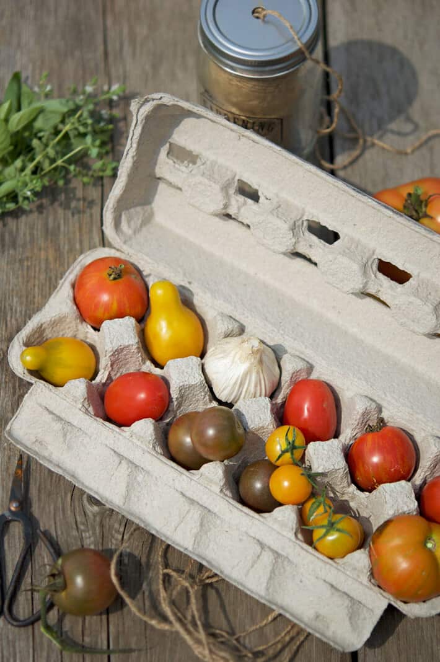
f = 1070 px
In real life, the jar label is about 6 centimetres long.
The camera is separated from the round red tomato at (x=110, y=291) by 66 centimetres.
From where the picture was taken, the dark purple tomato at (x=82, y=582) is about 60 centimetres away.
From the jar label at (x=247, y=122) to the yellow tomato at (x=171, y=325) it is 15 centimetres.
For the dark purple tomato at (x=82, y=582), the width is 4 centimetres.
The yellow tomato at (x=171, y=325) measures 3 centimetres across.
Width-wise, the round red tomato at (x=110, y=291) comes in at 5 centimetres.
